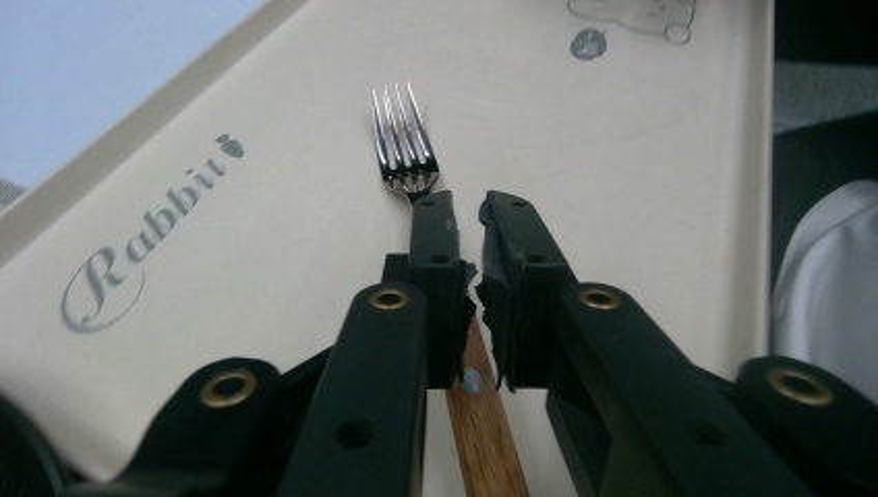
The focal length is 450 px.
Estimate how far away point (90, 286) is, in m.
0.166
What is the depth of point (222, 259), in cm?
17.1
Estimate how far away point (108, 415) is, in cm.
13.8
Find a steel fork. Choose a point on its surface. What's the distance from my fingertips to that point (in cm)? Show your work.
Where the fingertips would meet: at (459, 229), depth ≈ 10.8 cm
Steel fork: at (411, 168), depth ≈ 19.2 cm
Ahead = object depth - fingertip depth = 19.2 - 10.8 = 8.4 cm
Right of the fingertips ≈ -1.7 cm
Down from the fingertips ≈ -2.9 cm
Distance = sqrt(ahead^2 + right^2 + down^2) = sqrt(8.4^2 + (-1.7)^2 + (-2.9)^2) = 9.0 cm
